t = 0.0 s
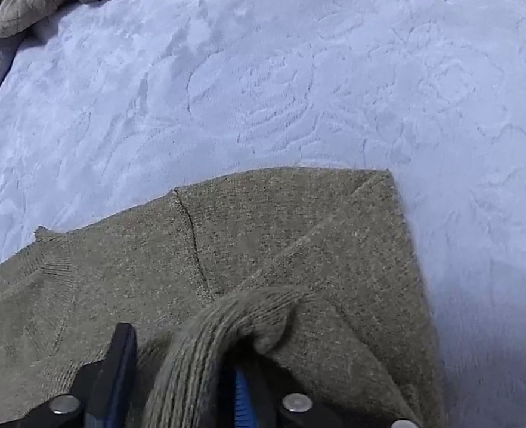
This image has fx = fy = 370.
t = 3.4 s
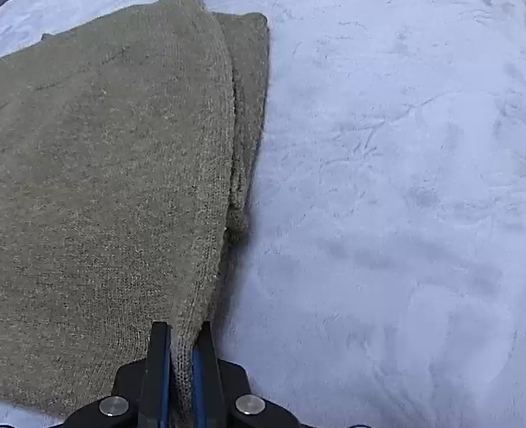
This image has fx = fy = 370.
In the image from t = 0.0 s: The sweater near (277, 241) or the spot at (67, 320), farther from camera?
It would be the spot at (67, 320).

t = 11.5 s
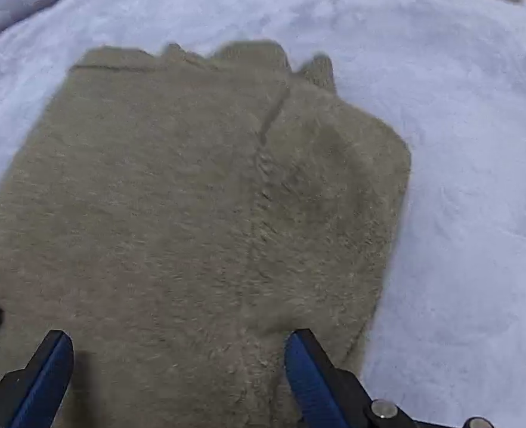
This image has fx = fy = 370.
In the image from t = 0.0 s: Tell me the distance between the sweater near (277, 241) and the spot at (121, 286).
Roughly 8.1 centimetres.

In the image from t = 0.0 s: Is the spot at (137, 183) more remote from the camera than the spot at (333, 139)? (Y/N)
Y

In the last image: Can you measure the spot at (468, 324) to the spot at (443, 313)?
Around 1.5 centimetres.

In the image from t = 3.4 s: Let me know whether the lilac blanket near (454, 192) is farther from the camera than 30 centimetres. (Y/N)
N

